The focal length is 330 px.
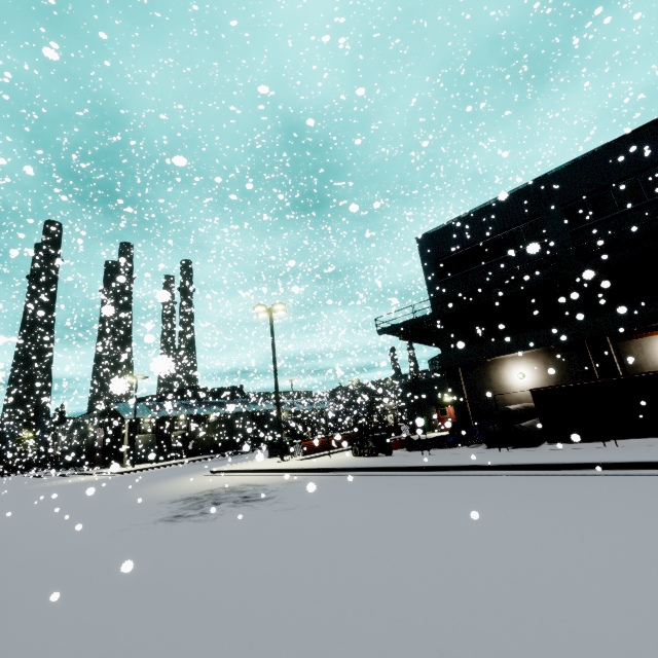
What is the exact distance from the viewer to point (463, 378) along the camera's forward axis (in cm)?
2220

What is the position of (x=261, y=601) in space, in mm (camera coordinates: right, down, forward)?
(-851, 3448, 4156)

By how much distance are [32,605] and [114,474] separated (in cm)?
3201

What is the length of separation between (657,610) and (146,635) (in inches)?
207

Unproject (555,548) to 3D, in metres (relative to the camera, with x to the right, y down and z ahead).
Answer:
(3.17, 3.06, 4.59)

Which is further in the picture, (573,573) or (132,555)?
(132,555)

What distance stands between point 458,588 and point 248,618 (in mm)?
2481

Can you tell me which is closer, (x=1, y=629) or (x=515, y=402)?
(x=1, y=629)

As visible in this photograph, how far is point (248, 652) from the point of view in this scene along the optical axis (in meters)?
3.23

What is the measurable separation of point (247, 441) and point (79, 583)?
4008cm

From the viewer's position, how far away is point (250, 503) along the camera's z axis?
34.0 ft

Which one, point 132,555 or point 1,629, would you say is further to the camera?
point 132,555

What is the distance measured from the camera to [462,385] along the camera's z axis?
21984 millimetres

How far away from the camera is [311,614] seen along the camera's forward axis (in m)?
3.75

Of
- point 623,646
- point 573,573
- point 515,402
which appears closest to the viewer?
point 623,646

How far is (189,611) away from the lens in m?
4.15

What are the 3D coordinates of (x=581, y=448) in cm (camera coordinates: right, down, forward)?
(838, 398, 1092)

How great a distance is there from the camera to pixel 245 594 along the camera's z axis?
440 centimetres

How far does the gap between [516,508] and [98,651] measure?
6903 mm

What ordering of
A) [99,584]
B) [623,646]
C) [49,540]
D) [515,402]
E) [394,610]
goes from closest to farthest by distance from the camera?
[623,646] → [394,610] → [99,584] → [49,540] → [515,402]

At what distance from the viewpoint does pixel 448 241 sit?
24156mm

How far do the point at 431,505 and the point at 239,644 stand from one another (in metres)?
5.35

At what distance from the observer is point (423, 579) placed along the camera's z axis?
4215mm
